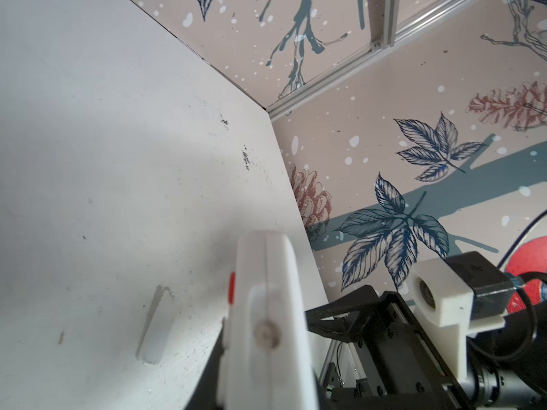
Work out how far the spot at pixel (x=328, y=191) is from the spot at pixel (x=7, y=100).
[1] 43 centimeters [2] 237 centimeters [3] 76 centimeters [4] 134 centimeters
3
The spot at pixel (x=191, y=268): less than 20 centimeters from camera?
[1] No [2] Yes
1
For this image, is the spot at pixel (x=328, y=191) less than 200 centimeters away from the camera?
[1] Yes [2] No
1
Please report the distance between the lens and the spot at pixel (x=18, y=382).
[1] 14 centimeters [2] 8 centimeters
1
Estimate the true distance between the spot at pixel (x=18, y=382) and the spot at pixel (x=191, y=268).
[1] 17 centimeters [2] 59 centimeters [3] 31 centimeters
1
